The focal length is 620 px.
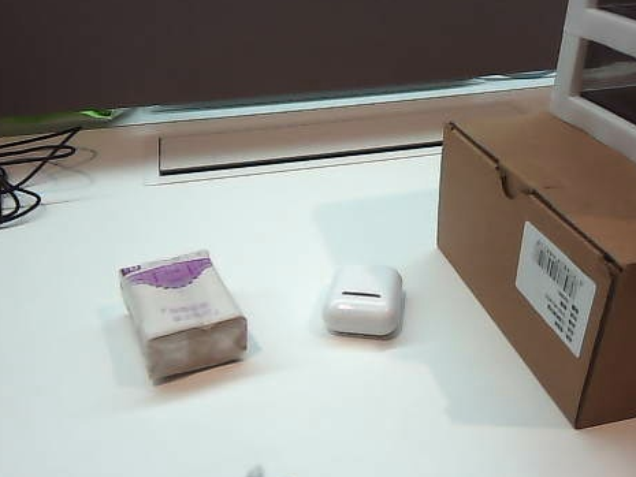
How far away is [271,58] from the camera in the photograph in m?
0.63

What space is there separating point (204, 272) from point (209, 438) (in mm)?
103

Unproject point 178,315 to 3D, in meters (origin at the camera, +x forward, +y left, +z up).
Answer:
(0.330, 0.074, -0.041)

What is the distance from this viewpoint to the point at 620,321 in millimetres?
258

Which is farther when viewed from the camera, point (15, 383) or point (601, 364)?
point (15, 383)

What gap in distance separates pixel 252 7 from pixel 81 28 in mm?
158

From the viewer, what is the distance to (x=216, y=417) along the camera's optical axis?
12.03 inches

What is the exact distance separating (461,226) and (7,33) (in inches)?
17.95

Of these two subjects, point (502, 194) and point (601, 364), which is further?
point (502, 194)

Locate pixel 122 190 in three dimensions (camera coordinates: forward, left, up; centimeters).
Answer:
(53.2, 16.6, 4.0)

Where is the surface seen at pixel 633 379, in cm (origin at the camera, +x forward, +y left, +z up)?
(27.7, -14.3, -6.4)

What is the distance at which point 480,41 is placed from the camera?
0.67m

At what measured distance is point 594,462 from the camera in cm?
27.1

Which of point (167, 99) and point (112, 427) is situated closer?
point (112, 427)

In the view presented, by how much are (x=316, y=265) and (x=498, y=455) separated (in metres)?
0.18

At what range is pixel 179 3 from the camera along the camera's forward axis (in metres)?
0.59

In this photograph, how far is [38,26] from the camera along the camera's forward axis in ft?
1.90

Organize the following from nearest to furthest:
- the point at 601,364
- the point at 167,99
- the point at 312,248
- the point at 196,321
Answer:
the point at 601,364 → the point at 196,321 → the point at 312,248 → the point at 167,99

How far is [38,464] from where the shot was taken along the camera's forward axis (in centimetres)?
28.8

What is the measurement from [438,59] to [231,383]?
46.6 centimetres

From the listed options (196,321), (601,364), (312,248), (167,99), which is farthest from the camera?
(167,99)

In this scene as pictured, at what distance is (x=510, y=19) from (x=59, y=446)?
0.59 metres

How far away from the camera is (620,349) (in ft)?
0.87
